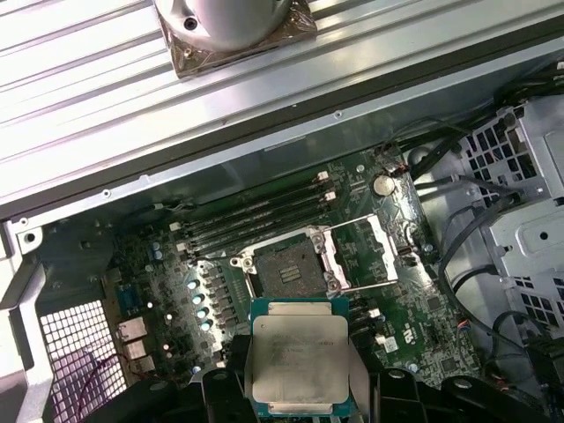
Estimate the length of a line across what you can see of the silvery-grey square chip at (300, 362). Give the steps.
Actual size ~ 3.8 cm
Edge pixels: (300, 315), (300, 404)
Apparent size = 404 - 315 = 89 px
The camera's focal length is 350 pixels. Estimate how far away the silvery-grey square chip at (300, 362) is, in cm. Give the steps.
Distance from the camera = focal length * actual size / apparent size = 350 * 3.8 / 89 = 14.9 cm
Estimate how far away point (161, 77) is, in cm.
38.1
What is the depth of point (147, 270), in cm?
33.9
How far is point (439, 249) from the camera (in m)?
0.337
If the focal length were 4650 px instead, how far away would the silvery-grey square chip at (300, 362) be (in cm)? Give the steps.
Distance from the camera = focal length * actual size / apparent size = 4650 * 3.8 / 89 = 198.5 cm
